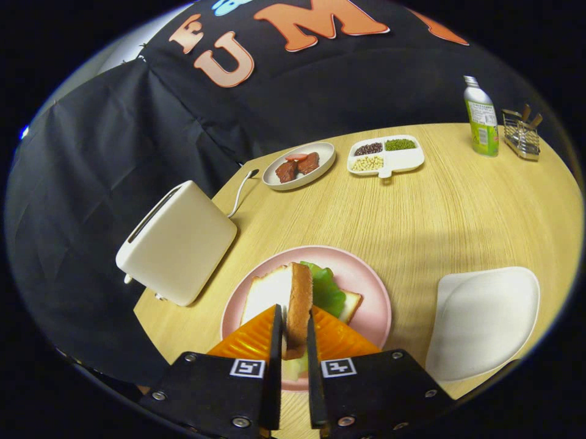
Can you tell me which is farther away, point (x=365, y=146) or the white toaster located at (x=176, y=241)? Point (x=365, y=146).
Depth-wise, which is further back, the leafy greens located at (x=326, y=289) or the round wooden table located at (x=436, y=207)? The round wooden table.
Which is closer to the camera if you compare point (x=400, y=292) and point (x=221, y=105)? Point (x=400, y=292).
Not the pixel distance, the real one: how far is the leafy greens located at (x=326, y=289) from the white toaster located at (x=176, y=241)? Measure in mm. 250 millimeters.
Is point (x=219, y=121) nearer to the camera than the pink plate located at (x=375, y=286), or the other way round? The pink plate located at (x=375, y=286).
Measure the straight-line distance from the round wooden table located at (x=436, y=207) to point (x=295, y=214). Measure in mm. 244 millimeters.
